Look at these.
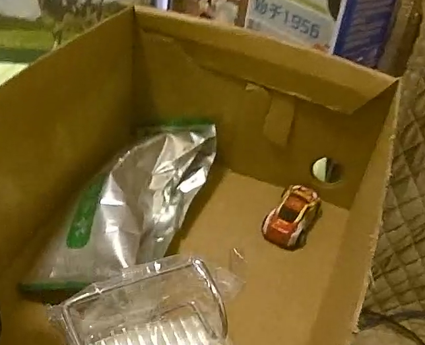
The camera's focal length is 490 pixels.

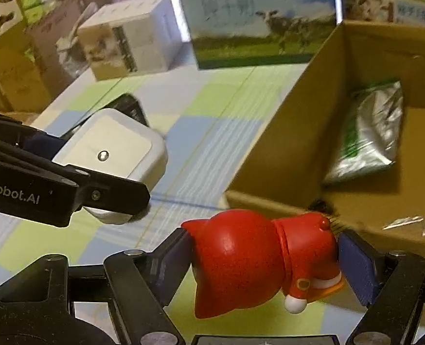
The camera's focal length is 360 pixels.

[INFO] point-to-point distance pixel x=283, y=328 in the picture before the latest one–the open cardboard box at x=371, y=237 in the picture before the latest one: 131 mm
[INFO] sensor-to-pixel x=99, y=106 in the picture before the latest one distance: 381 mm
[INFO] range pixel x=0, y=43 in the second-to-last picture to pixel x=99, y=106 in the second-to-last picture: 239 mm
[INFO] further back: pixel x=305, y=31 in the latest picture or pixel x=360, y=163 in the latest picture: pixel x=305, y=31 in the latest picture
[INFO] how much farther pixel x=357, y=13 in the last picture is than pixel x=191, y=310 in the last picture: 224 mm
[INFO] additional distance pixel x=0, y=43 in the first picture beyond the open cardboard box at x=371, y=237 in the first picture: 321 mm
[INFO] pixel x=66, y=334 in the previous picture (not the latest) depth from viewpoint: 141 mm
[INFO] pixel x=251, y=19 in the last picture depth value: 597 mm
